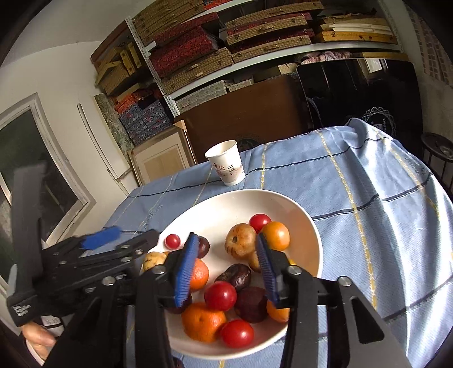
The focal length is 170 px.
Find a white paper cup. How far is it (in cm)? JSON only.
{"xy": [224, 156], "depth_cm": 34.3}
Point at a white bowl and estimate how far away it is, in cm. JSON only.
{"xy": [211, 219], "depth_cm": 30.3}
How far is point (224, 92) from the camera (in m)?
1.069
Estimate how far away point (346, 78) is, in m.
0.676
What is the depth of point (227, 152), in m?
0.341
